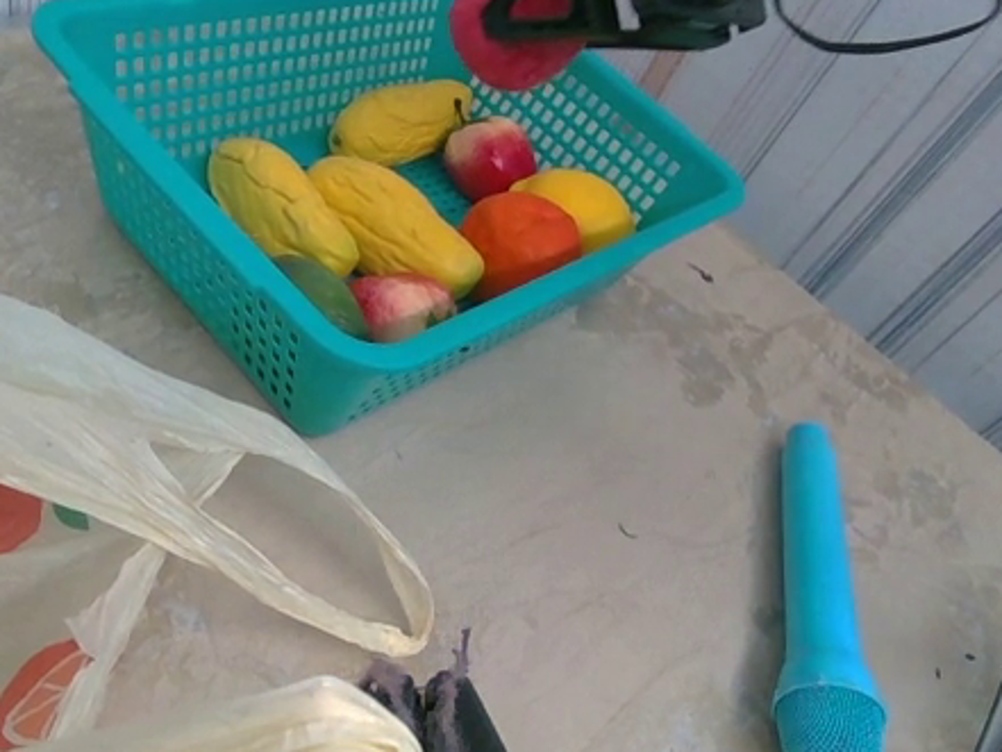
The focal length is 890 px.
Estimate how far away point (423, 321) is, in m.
0.455
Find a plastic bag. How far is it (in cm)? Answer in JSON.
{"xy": [1, 591], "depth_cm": 34.5}
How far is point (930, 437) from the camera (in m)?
0.639
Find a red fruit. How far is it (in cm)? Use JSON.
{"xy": [487, 155], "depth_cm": 59.0}
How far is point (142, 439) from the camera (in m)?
0.335
